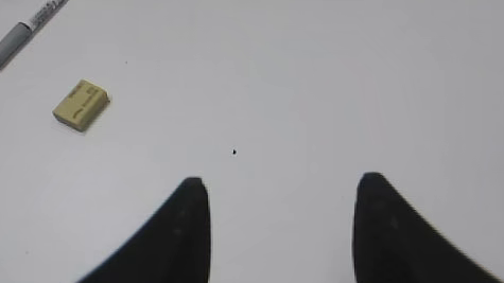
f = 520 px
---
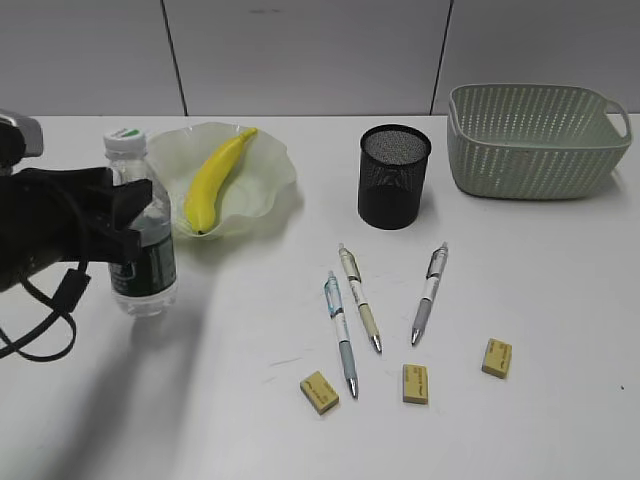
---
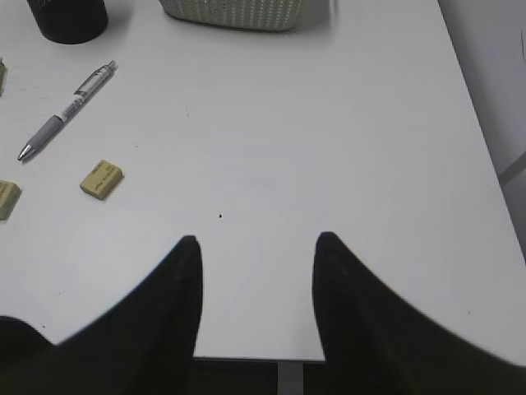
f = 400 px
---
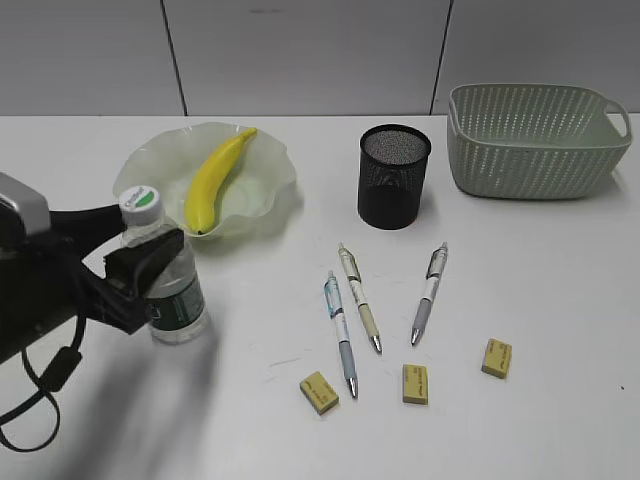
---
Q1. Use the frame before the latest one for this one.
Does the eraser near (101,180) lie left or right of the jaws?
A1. left

